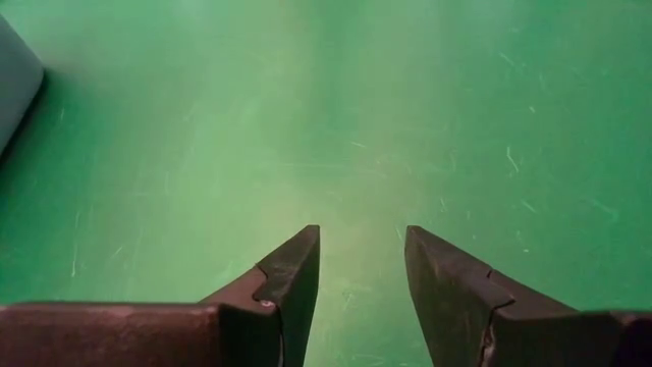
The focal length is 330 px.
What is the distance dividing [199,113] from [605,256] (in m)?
0.298

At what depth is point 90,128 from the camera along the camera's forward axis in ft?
0.897

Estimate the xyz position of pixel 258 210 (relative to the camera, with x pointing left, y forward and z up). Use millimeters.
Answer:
(48, 225, -15)

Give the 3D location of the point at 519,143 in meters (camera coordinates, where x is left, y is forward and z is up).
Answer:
(-0.134, 0.231, 0.031)

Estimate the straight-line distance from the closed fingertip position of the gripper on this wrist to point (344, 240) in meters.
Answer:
0.102

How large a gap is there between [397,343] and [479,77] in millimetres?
207

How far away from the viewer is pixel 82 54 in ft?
1.043

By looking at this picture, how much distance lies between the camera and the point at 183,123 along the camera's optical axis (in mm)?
266

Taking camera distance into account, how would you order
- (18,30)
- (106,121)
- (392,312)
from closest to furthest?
(392,312)
(106,121)
(18,30)

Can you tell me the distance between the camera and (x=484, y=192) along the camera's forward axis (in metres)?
0.217

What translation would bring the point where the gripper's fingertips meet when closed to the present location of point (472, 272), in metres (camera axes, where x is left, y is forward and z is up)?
(-0.021, -0.038, 0.000)

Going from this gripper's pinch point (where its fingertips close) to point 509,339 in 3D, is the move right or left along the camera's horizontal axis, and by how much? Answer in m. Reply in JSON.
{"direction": "right", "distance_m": 0.019}

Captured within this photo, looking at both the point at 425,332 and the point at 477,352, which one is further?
the point at 425,332

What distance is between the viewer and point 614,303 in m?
0.181

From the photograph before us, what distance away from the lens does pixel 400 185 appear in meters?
0.225

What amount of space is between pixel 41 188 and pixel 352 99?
0.819ft

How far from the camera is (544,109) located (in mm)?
242

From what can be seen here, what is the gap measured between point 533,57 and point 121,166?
1.108ft

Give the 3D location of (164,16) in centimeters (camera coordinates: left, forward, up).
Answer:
(16.7, 33.3, 17.4)

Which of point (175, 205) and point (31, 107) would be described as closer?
point (175, 205)

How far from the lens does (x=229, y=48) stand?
0.992 feet

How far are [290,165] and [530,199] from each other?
0.531ft

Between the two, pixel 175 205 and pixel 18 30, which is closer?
pixel 175 205

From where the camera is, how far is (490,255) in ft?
0.651

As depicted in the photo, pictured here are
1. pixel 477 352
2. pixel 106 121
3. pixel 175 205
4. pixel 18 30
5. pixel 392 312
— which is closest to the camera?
pixel 477 352

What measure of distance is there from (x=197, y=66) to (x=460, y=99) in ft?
0.746

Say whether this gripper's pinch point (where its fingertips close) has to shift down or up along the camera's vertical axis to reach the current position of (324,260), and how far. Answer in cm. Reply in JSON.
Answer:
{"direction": "down", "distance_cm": 2.6}
